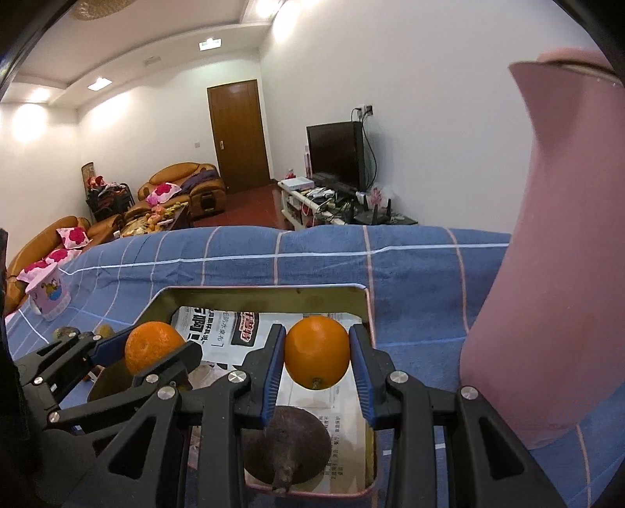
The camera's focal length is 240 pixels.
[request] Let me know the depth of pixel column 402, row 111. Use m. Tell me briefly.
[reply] It's about 1.016 m away.
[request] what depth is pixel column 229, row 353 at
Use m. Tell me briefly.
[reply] 0.195 m or so.
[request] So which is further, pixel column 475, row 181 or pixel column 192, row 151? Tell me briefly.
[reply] Probably pixel column 192, row 151.
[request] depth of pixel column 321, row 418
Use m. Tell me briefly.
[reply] Maybe 0.140 m.
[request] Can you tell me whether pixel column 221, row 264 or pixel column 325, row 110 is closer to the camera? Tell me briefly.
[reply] Pixel column 221, row 264 is closest.
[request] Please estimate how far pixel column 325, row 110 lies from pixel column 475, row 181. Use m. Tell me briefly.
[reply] 1.511 m or so.
